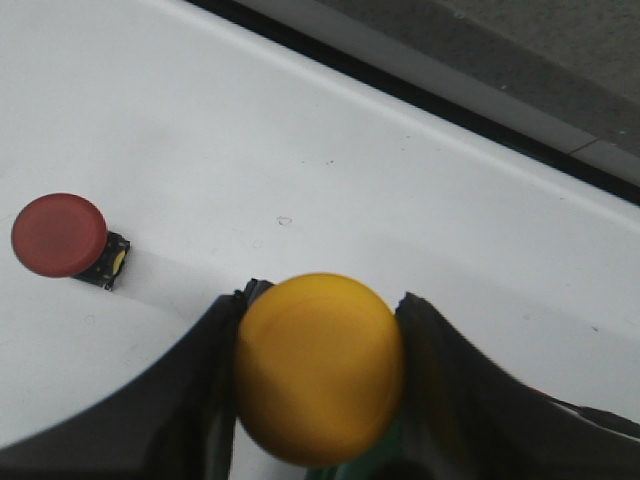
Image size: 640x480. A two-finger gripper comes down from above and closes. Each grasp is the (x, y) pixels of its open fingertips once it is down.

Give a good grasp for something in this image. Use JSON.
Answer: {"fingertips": [[29, 296], [116, 199]]}

